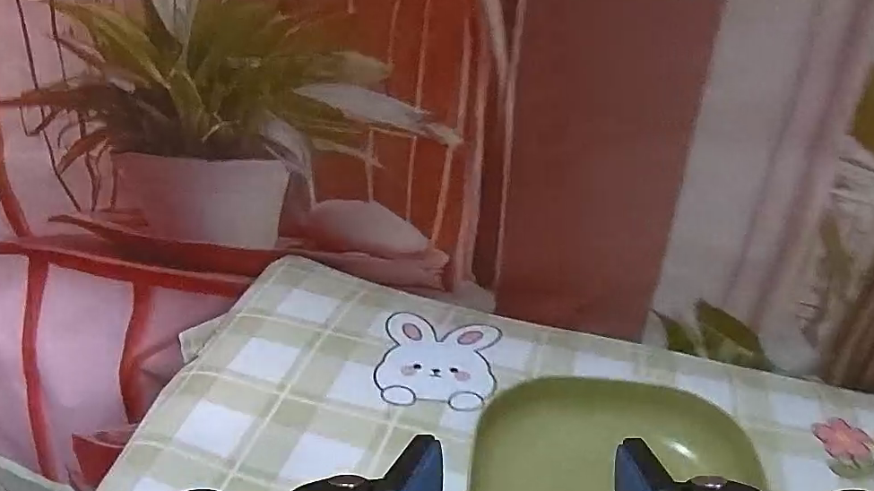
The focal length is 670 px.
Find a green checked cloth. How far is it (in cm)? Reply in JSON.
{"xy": [280, 405], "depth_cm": 35.0}
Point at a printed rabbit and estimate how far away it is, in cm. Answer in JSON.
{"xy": [435, 368], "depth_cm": 39.3}
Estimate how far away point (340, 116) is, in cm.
39.8
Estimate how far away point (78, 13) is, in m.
0.34
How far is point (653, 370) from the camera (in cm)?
42.5
